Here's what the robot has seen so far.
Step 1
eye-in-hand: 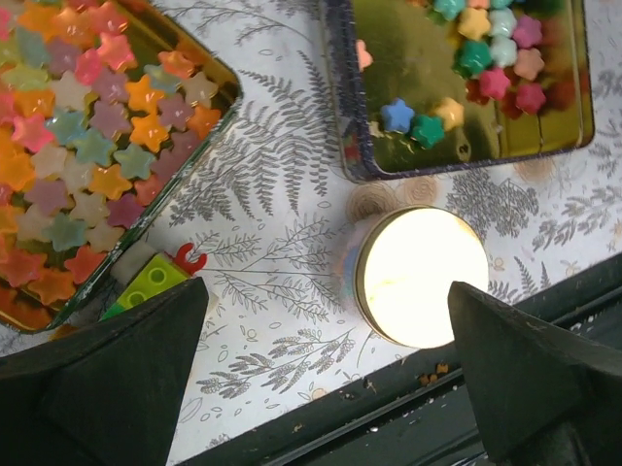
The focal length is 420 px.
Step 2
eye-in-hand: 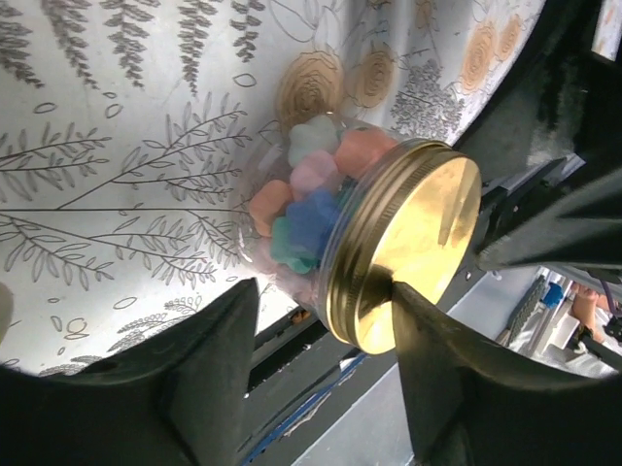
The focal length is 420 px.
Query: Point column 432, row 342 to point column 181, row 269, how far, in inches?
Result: 4.3
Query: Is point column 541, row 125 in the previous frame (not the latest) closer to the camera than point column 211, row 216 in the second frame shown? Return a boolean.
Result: False
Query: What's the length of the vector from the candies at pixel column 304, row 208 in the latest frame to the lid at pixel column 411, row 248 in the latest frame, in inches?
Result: 1.5
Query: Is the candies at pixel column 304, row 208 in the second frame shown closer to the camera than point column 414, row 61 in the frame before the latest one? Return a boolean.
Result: True
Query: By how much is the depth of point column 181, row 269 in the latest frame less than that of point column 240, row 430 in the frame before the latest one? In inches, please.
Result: 4.7
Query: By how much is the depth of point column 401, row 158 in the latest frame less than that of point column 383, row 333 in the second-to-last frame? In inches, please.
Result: 4.1
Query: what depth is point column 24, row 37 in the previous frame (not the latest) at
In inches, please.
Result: 9.3
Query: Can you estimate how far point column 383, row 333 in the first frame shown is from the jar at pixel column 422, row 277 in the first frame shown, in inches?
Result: 1.5
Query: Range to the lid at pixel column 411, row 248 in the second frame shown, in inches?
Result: 5.6
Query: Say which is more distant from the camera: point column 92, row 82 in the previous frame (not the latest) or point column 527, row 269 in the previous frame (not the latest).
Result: point column 527, row 269 in the previous frame (not the latest)
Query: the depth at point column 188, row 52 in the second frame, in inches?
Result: 5.1
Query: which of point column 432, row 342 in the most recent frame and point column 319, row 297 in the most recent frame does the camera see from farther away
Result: point column 319, row 297 in the most recent frame
